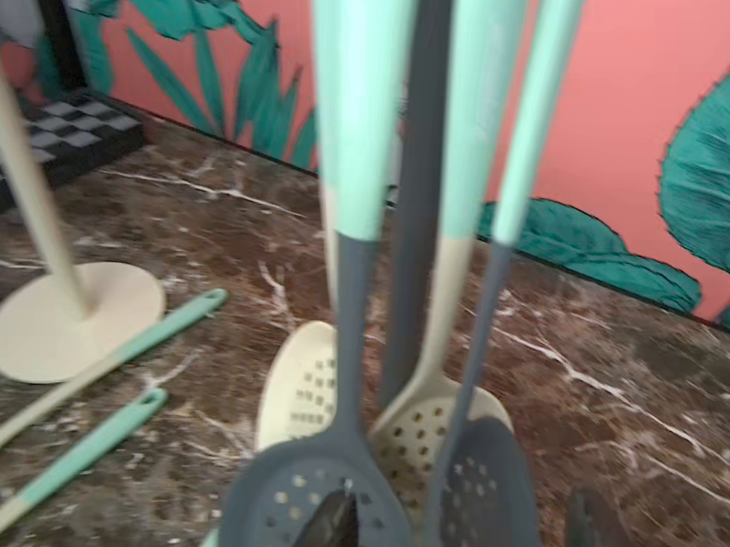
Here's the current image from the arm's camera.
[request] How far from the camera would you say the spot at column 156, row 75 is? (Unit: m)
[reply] Around 0.816 m.
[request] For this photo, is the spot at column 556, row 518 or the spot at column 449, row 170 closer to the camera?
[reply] Going with the spot at column 449, row 170.
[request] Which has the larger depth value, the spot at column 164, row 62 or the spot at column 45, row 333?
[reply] The farther one is the spot at column 164, row 62.
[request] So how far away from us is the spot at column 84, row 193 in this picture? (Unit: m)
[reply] Approximately 0.676 m.
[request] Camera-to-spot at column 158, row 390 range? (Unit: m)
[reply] 0.477 m, roughly.
